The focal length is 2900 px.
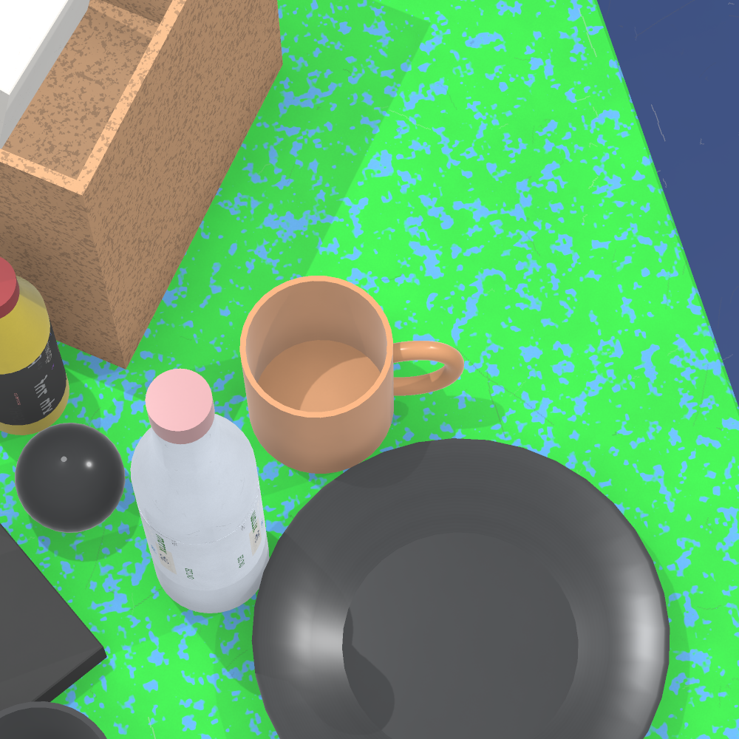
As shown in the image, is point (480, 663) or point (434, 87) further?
point (434, 87)

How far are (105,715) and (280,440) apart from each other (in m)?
0.167

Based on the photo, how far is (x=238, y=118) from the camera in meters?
1.566

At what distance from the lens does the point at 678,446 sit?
1528 millimetres

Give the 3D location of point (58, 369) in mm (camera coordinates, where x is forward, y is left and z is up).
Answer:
(1501, 161, 0)

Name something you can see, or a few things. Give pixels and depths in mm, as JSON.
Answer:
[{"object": "plate", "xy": [460, 604], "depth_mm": 1493}, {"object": "ball", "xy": [69, 477], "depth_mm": 1468}]

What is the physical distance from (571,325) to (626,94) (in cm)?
14.2

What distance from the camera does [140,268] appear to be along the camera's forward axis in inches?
58.87

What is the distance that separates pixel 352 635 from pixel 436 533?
0.229 feet

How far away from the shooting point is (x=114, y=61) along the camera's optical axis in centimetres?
161.3

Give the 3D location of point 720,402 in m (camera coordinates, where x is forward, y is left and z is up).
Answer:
(1.537, -0.186, -0.017)

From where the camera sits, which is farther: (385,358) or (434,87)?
(434,87)

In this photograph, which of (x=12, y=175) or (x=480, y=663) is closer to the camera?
(x=12, y=175)

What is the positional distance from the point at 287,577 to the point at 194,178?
0.714 feet

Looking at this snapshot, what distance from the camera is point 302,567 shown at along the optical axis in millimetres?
1489

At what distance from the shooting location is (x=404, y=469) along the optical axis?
150.5cm

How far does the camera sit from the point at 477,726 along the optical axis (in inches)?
57.87

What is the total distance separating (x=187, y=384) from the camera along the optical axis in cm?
129.6
